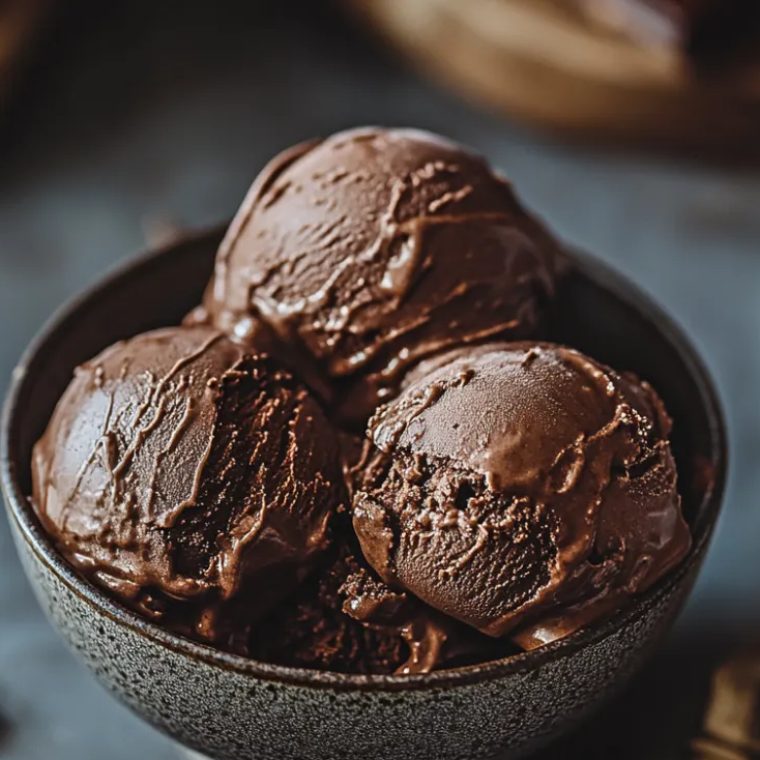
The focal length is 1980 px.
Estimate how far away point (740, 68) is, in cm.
45.7
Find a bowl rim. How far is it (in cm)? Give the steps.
Pixel: (324, 677)
Edges: (1, 488), (717, 508)
Size in the image = √((717 − 1)² + (508 − 488)²) = 716 px
Physical size ≈ 10.8 cm
Depth = focal length × physical size / size in the image = 1980 × 10.8 / 716 = 29.9 cm
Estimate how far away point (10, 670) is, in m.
0.353
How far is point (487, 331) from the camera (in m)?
0.317
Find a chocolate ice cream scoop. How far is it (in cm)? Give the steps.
Pixel: (378, 262)
Edges: (209, 287), (552, 240)
Size in the image = √((552 − 209)² + (287 − 240)²) = 346 px
Physical size ≈ 5.6 cm
Depth = focal length × physical size / size in the image = 1980 × 5.6 / 346 = 32.0 cm
